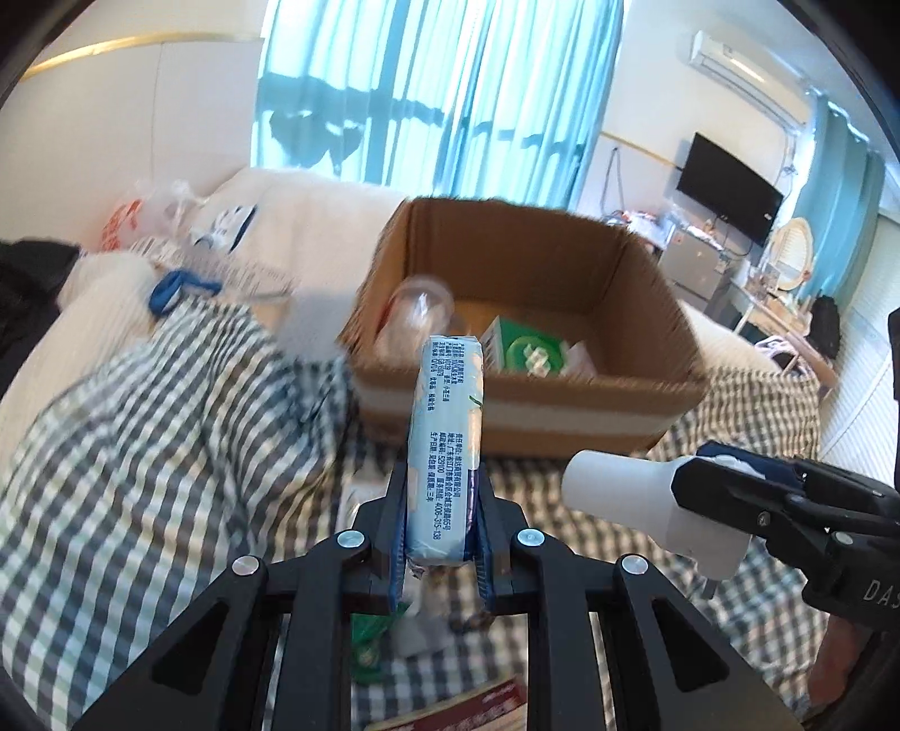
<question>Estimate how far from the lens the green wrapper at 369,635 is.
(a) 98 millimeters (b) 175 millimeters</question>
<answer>(b) 175 millimeters</answer>
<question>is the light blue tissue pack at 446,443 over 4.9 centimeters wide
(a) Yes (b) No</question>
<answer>(b) No</answer>
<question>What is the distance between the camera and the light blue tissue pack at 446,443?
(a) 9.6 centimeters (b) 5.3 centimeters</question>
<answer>(a) 9.6 centimeters</answer>
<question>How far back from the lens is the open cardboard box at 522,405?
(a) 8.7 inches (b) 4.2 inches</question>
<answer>(a) 8.7 inches</answer>
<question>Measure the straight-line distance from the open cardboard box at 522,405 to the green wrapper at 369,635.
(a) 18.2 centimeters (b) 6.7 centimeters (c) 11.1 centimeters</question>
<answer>(a) 18.2 centimeters</answer>
